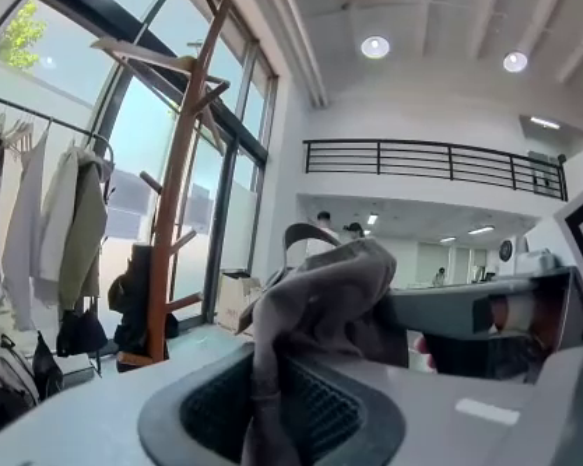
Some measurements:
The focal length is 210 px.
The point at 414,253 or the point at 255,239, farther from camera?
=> Farther: the point at 414,253
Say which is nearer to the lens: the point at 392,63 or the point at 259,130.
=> The point at 259,130 is nearer.
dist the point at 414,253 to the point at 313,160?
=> About 552 cm apart.
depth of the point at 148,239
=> It's roughly 153 cm from the lens.
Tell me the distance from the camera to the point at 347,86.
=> Depth: 446 cm.
